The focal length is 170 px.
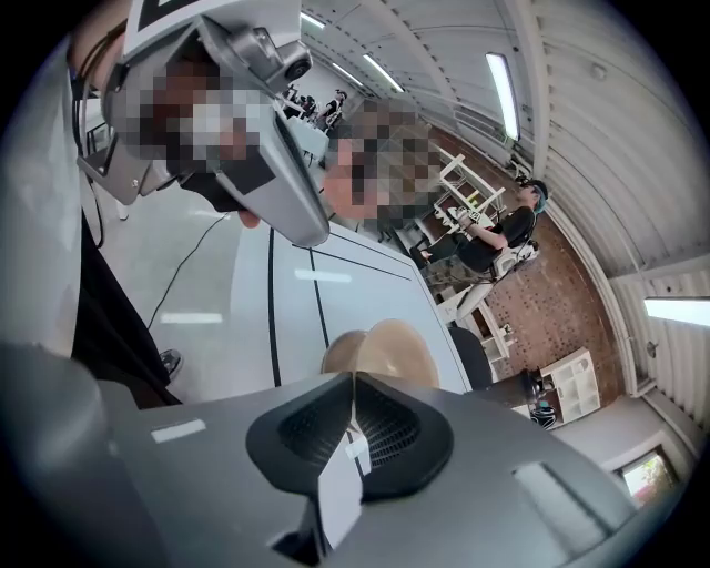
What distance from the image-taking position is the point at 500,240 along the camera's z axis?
88.1 centimetres

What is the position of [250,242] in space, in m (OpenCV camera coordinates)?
(-0.167, -0.073, 0.235)

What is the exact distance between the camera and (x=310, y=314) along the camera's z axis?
0.240 meters

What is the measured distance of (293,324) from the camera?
215mm

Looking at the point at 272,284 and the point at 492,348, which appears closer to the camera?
the point at 272,284

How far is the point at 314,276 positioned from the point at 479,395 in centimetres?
50.2

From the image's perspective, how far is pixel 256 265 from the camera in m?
0.224

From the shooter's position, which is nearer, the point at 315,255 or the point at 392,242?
the point at 315,255

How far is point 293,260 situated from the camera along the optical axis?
0.274 metres

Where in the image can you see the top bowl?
[392,348]

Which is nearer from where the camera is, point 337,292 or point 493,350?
point 337,292

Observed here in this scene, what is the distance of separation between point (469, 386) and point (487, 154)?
154.08 inches

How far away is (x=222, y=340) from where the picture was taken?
150 millimetres

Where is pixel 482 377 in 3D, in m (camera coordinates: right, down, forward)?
(0.627, 0.444, 0.656)

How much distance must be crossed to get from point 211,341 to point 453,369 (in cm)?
54.4

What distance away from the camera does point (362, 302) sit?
33.0cm

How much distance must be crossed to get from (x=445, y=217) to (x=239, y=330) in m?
2.972

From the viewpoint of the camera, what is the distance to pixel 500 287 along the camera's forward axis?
2290 millimetres
